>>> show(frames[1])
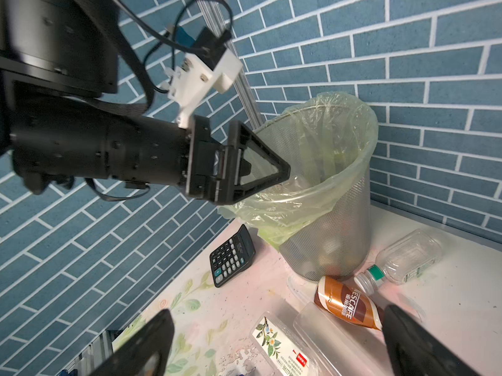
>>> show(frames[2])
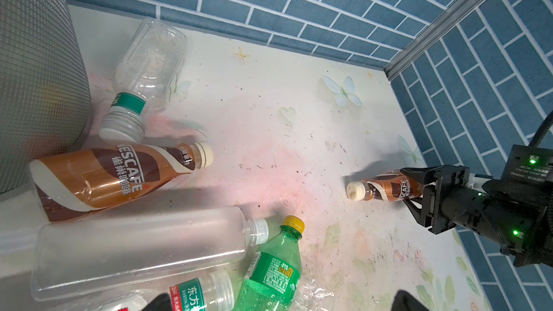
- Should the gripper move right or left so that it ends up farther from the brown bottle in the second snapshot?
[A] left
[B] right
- A
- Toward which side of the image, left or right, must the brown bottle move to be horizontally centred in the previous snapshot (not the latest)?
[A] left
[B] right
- A
